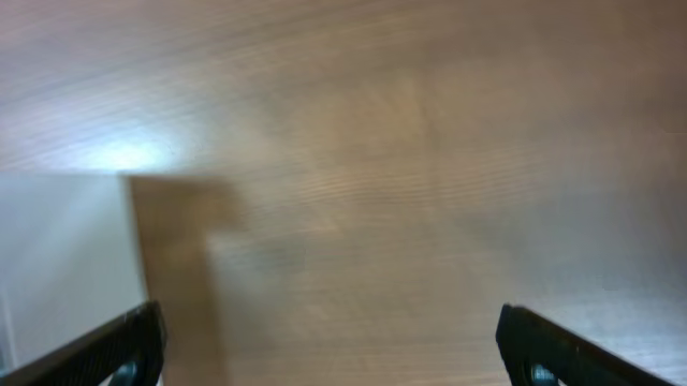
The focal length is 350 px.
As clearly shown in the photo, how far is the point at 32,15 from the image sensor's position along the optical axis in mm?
286

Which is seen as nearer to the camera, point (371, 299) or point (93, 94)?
point (371, 299)

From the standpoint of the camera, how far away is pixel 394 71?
0.243m

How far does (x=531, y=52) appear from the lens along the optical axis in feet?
0.751

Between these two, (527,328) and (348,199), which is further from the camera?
(348,199)

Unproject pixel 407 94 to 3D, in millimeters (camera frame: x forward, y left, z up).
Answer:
(242, -47, 68)

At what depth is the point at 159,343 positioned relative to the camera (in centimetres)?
9.1

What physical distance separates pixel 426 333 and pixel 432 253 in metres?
0.058

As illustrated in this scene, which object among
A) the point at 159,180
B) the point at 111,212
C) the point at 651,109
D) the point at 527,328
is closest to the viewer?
the point at 527,328

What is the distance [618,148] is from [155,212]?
1.097ft

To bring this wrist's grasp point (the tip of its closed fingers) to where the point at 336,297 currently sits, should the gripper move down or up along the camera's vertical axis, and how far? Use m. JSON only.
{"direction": "down", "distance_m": 0.042}

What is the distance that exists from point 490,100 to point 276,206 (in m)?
0.167

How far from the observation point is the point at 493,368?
0.786 ft

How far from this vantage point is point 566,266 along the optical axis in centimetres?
23.0

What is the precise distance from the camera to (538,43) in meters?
0.228

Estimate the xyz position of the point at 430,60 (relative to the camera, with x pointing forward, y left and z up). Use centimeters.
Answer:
(23.9, -6.2, 9.1)

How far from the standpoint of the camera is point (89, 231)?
23.0cm

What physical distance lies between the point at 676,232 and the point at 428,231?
0.505ft

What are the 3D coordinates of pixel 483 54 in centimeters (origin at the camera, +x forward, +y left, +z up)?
(23.4, -9.7, 9.3)

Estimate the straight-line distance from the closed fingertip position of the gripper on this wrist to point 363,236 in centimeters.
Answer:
15.6

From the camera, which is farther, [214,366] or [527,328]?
[214,366]

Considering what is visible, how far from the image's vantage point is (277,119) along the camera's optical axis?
0.844 ft

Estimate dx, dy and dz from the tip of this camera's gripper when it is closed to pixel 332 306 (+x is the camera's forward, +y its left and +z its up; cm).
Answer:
(16.1, 0.6, -4.9)

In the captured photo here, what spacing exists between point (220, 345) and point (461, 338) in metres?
0.181

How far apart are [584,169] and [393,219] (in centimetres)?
12.9

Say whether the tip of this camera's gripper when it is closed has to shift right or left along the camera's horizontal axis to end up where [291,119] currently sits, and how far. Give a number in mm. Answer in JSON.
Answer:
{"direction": "left", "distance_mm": 36}

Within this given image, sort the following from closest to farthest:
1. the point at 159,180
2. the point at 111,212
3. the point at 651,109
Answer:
1. the point at 651,109
2. the point at 111,212
3. the point at 159,180
